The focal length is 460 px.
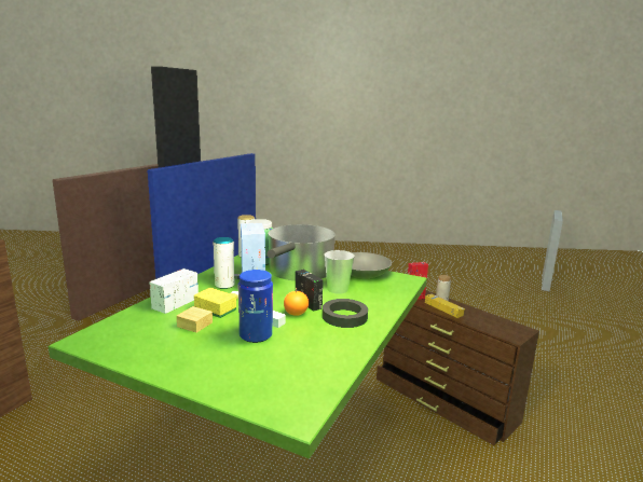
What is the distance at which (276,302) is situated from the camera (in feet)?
3.84

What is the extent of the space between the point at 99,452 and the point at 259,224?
1.32 m

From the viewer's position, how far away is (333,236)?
1345 mm

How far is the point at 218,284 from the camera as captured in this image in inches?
48.57

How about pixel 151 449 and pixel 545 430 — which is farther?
pixel 545 430

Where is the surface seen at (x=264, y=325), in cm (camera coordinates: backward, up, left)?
(-96.4, -17.7, 12.0)

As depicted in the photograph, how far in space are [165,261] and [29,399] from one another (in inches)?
35.27

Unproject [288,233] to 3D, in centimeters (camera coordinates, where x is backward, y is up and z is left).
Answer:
(-145.8, 2.3, 10.6)

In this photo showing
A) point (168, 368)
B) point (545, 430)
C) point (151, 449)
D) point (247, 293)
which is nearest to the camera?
point (168, 368)

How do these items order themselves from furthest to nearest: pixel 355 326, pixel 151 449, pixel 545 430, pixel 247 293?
1. pixel 545 430
2. pixel 151 449
3. pixel 355 326
4. pixel 247 293

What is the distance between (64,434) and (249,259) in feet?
4.71

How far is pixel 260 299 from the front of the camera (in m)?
0.94

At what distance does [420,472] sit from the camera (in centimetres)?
183.5

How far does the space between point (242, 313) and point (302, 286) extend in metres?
0.23

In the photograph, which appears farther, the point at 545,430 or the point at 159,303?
the point at 545,430

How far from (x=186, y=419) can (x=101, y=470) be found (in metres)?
0.39

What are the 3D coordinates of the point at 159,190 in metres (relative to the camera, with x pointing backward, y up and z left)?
(-2.173, 0.241, 0.775)

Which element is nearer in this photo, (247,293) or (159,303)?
(247,293)

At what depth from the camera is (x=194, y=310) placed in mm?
1050

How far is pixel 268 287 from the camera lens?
0.95m

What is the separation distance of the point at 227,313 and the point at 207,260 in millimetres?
1562

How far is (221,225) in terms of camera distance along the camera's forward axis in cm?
266.5

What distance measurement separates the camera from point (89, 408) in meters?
2.13
